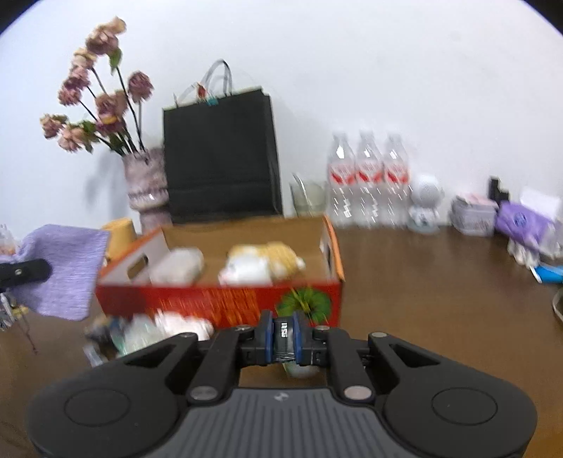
depth of the shiny plastic bag at pixel (141, 335): 0.21 m.
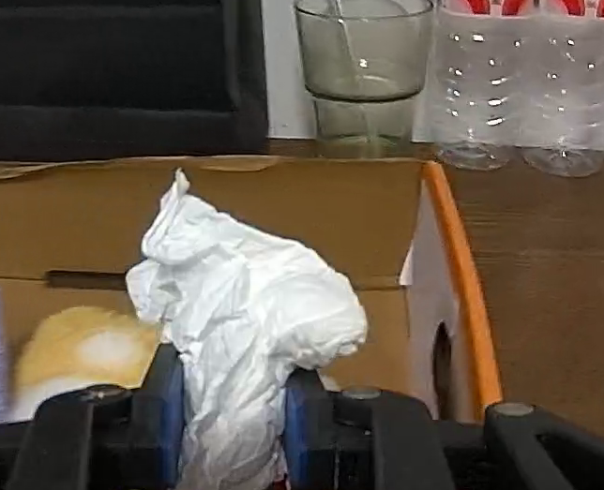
depth of the crumpled white tissue at pixel (249, 317): 0.12 m.
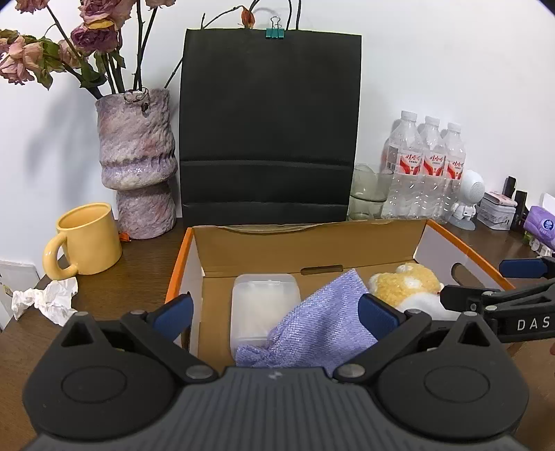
depth of the point at (265, 102): 0.32 m.
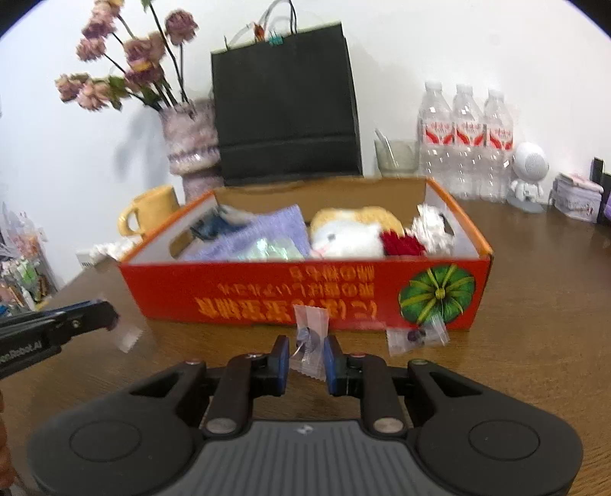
depth of the brown wooden table at pixel (534, 324): 0.19 m.
